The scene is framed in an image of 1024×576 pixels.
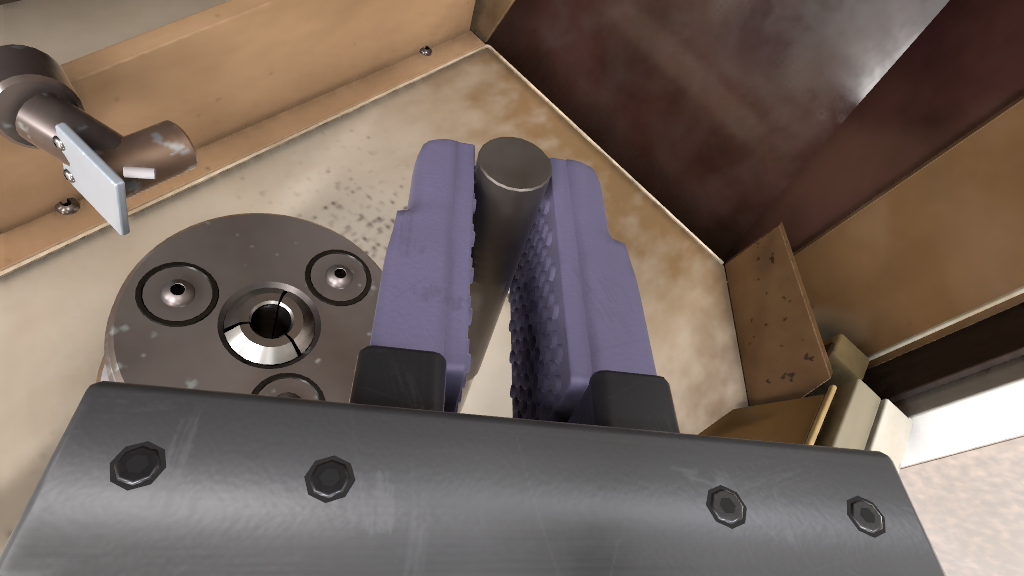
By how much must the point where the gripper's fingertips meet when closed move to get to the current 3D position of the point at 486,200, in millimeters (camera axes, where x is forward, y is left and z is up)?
(-19, 1, 2)

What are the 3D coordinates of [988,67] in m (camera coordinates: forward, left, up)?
(0.473, -0.374, 0.173)

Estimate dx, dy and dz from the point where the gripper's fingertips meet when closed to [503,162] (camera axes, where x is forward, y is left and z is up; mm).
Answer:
(-20, -2, 8)

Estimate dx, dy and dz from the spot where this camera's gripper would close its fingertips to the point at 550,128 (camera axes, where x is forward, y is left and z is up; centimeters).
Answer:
(40.9, -3.8, 12.8)

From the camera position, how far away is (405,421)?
6.6cm

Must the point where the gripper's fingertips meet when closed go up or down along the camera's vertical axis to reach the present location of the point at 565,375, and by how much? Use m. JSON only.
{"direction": "down", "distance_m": 0.027}

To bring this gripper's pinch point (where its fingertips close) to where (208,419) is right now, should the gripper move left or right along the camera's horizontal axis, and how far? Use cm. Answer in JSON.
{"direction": "left", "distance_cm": 2.7}

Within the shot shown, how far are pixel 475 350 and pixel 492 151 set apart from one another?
6.2cm

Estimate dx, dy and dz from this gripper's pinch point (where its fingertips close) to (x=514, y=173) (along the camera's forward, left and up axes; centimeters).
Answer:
(-2.1, -0.4, 0.6)

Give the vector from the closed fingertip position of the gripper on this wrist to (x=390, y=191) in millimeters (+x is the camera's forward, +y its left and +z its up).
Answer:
(305, 84, 55)

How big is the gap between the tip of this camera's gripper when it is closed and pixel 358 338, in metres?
0.144

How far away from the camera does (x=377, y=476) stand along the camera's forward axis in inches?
2.42

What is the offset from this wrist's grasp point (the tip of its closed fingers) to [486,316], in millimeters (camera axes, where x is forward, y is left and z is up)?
(12, 2, -21)

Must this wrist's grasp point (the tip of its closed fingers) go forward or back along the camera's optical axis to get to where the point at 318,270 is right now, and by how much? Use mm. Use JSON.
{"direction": "forward", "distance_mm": 133}

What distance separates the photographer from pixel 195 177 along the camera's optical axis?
0.376 metres

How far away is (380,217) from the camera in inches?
16.59

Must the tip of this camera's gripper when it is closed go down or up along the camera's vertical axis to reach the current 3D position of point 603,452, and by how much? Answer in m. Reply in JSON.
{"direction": "down", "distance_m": 0.033}

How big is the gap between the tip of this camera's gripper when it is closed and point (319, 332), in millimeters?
146
